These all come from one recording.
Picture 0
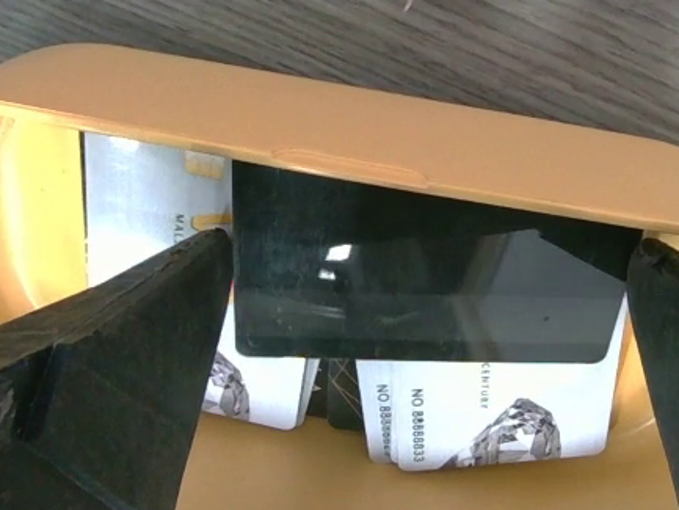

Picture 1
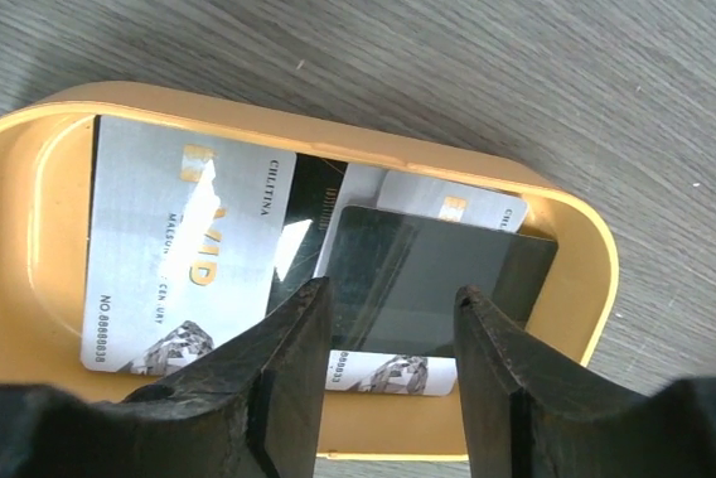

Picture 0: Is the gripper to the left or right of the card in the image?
Left
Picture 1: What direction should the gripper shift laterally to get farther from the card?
Right
